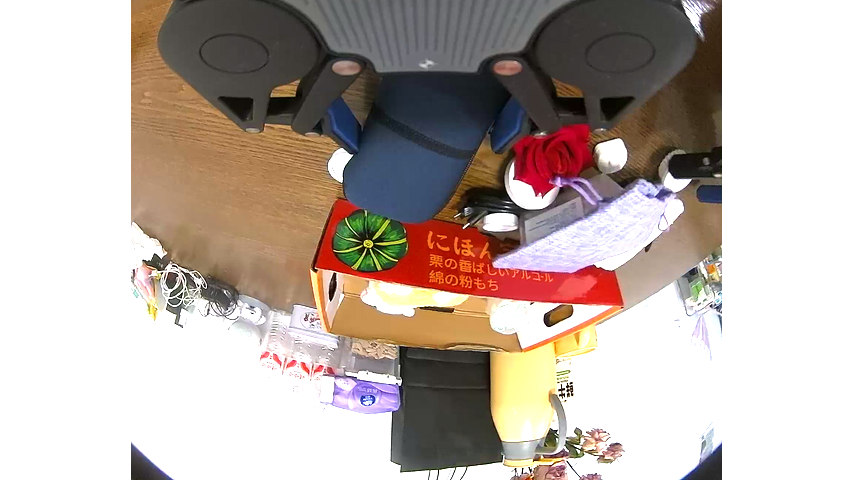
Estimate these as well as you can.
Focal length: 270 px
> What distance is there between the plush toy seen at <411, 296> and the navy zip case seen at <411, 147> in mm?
173 mm.
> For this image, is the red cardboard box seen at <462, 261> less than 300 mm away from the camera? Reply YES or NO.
YES.
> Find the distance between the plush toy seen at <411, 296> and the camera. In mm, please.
254 mm.
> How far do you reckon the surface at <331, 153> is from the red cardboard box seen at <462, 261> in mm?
135 mm.
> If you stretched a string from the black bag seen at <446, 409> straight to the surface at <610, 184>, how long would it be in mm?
537 mm.
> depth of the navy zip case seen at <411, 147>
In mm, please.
121 mm.
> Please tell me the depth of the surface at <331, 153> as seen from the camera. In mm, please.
195 mm.
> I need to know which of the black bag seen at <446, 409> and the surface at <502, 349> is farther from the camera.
The black bag seen at <446, 409>.
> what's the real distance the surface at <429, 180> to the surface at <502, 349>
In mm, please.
389 mm.
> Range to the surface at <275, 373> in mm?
460 mm.
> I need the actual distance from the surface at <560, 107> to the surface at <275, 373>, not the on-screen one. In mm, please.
658 mm.
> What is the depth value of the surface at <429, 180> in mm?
133 mm.
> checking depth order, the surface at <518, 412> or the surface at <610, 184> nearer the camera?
The surface at <610, 184>.
